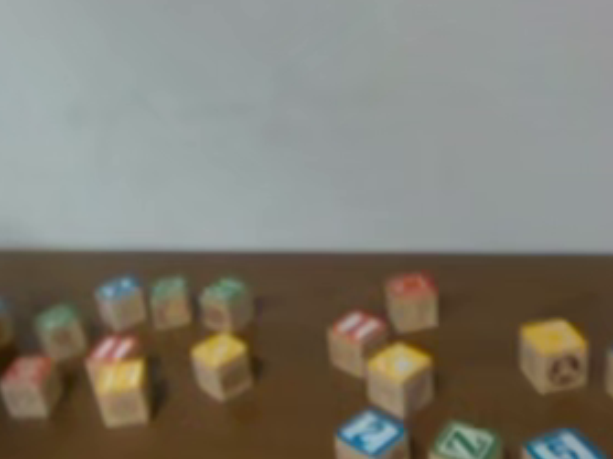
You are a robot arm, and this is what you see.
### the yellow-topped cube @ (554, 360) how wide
Roughly 3.8 cm.

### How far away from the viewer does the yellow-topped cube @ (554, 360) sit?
Roughly 43.7 cm.

